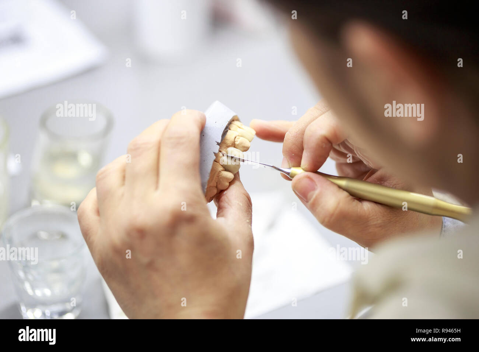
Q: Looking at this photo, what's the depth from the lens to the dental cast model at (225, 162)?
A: Maybe 14.9 inches.
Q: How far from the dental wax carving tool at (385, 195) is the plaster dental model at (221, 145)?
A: Close to 3.5 inches.
